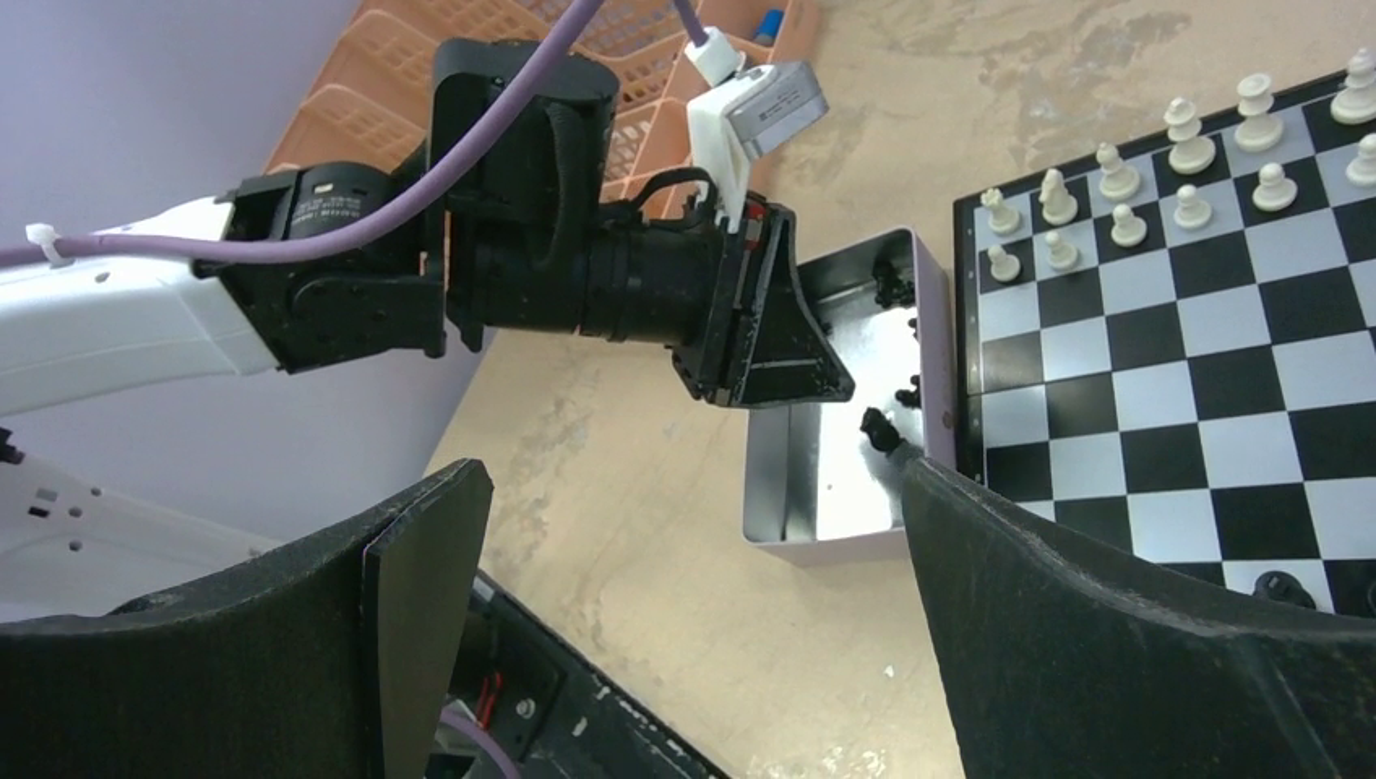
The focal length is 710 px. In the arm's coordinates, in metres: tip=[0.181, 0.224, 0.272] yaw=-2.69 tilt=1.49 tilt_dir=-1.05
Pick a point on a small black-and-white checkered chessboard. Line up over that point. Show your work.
Small black-and-white checkered chessboard: at (1167, 372)
Spot straight below the gripper: (1052, 670)
Error right in the image ≈ 0.088 m
Error up in the image ≈ 0.121 m
Image right, in the arm's axes = (cos(yaw), sin(yaw)) = (cos(-2.69), sin(-2.69)) = (-0.900, -0.436)
Image up, in the arm's axes = (-sin(yaw), cos(yaw)) = (0.436, -0.900)
Move = error right × image right + error up × image up = 0.088 × (-0.900, -0.436) + 0.121 × (0.436, -0.900) = (-0.026, -0.147) m
Target = tip + move = (0.181, 0.224) + (-0.026, -0.147) = (0.155, 0.077) m
Distance to move = √((-0.026)² + (-0.147)²) = 0.149 m
Lined up before moving (within 0.02 m)? 0.149 ≥ 0.02, so no
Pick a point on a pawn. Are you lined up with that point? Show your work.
Pawn: at (1272, 195)
Spot straight below the gripper: (1052, 670)
Error right in the image ≈ 0.155 m
Error up in the image ≈ 0.188 m
Image right, in the arm's axes = (cos(yaw), sin(yaw)) = (cos(-2.69), sin(-2.69)) = (-0.900, -0.436)
Image up, in the arm's axes = (-sin(yaw), cos(yaw)) = (0.436, -0.900)
Move = error right × image right + error up × image up = 0.155 × (-0.900, -0.436) + 0.188 × (0.436, -0.900) = (-0.058, -0.237) m
Target = tip + move = (0.181, 0.224) + (-0.058, -0.237) = (0.123, -0.013) m
Distance to move = √((-0.058)² + (-0.237)²) = 0.244 m
Lined up (within 0.02 m)? 0.244 ≥ 0.02, so no
